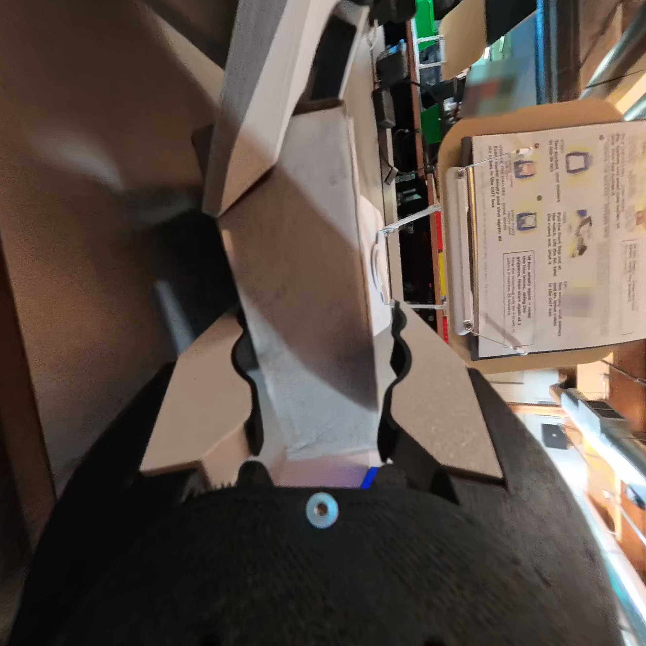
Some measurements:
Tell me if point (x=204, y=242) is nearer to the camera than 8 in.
Yes.
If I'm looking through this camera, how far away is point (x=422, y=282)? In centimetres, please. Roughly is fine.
About 215 cm.
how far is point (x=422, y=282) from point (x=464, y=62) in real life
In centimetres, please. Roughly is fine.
About 131 cm.
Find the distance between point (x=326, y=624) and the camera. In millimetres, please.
About 38 mm.
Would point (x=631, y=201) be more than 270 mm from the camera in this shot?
Yes.
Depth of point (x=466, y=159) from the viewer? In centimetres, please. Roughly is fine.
About 34 cm.
